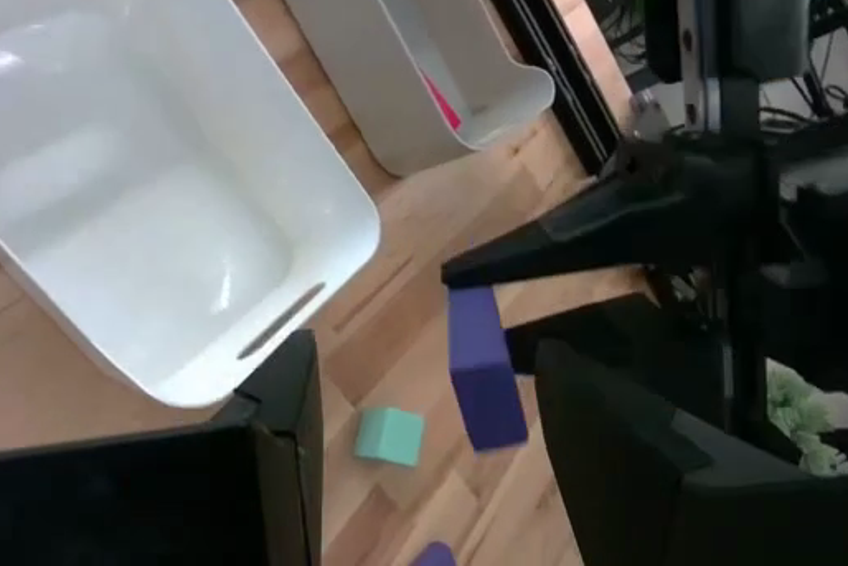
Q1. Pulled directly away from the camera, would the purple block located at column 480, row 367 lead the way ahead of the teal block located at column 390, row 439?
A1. No

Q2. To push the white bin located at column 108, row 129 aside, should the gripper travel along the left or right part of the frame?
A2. Left

